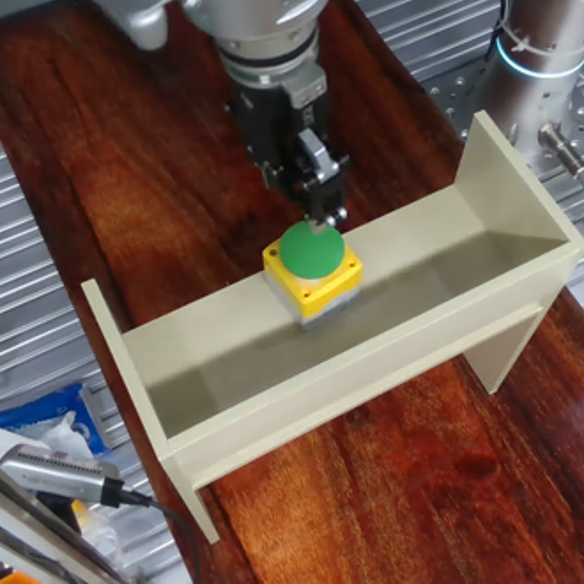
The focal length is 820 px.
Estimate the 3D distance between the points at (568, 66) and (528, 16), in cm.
10.0
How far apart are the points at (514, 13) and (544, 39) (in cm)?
5.1
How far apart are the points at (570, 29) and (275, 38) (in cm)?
62.9
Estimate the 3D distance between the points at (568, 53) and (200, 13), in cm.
69.1
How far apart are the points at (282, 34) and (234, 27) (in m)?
0.03
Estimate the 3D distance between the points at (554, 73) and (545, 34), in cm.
7.3
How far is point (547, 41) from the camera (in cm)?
102.3
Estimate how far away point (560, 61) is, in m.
1.05
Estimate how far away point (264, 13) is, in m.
0.47
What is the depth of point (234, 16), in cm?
46.9
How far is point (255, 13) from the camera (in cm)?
46.7
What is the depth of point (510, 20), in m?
1.04
